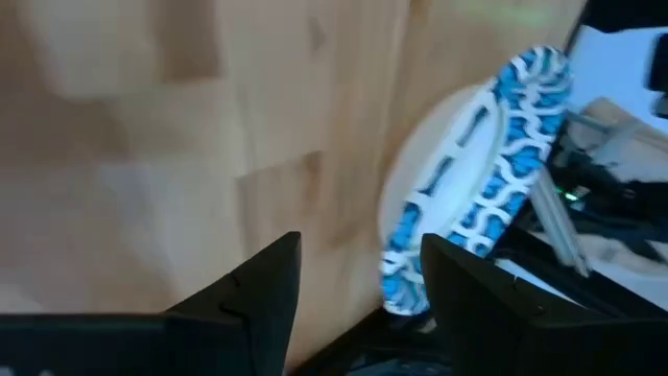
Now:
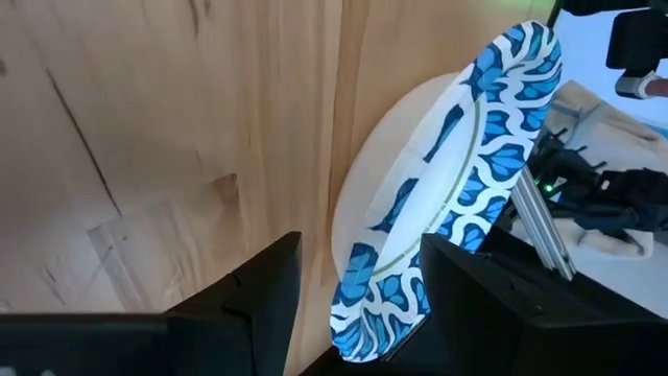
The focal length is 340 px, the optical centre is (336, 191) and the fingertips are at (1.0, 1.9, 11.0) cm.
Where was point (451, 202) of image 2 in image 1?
[475, 195]
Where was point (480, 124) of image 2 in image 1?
[503, 128]
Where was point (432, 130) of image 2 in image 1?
[464, 124]
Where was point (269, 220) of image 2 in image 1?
[337, 190]
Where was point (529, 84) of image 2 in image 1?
[545, 95]
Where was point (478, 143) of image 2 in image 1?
[501, 144]
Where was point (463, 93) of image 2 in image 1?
[489, 98]
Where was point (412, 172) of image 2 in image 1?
[448, 153]
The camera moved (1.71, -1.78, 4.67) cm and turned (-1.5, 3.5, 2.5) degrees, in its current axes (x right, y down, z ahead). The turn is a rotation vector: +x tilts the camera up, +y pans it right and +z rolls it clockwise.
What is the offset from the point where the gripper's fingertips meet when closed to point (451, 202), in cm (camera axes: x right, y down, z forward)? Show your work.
Same point in image 1: (475, 195)
Lens distortion: small
With the camera's turn undone = (475, 195) rotated by (1.5, -3.5, -2.5) degrees = (451, 181)
Parallax in y = 181 - 202 = -21 px
Pixels from centre = 181 - 191 = -10 px
Depth = (focal length * move down - pixels from centre * move ahead) / parallax = (340 * (-1.78) - (-10) * 4.67) / (-21) = (-605.2 - (-46.7)) / (-21) = -558.5 / (-21) = 26.6 cm
Right of the camera = (x - centre x) * depth / focal length = (451 - 336) * 26.6 / 340 = 9.0 cm
Down from the camera = (y - centre y) * depth / focal length = (202 - 191) * 26.6 / 340 = 0.9 cm
From the fingertips = (right, down, depth) - fingertips = (9.0, 0.9, 26.6) - (1.0, 1.9, 11.0) = (8.0, -1.0, 15.6) cm
Would closing now pinch that exact spot? no
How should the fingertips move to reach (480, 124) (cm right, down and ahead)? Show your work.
Same point in image 1: (503, 128)
Lens distortion: small
With the camera's turn undone = (503, 128) rotated by (1.5, -3.5, -2.5) degrees = (476, 114)
Parallax in y = 114 - 124 = -10 px
Pixels from centre = 114 - 191 = -77 px
Depth = (focal length * move down - pixels from centre * move ahead) / parallax = (340 * (-1.78) - (-77) * 4.67) / (-10) = (-605.2 - (-359.59)) / (-10) = -245.61 / (-10) = 24.6 cm
Right of the camera = (x - centre x) * depth / focal length = (480 - 336) * 24.6 / 340 = 10.4 cm
Down from the camera = (y - centre y) * depth / focal length = (124 - 191) * 24.6 / 340 = -4.8 cm
From the fingertips = (right, down, depth) - fingertips = (10.4, -4.8, 24.6) - (1.0, 1.9, 11.0) = (9.4, -6.7, 13.6) cm
Would closing now pinch that exact spot? no
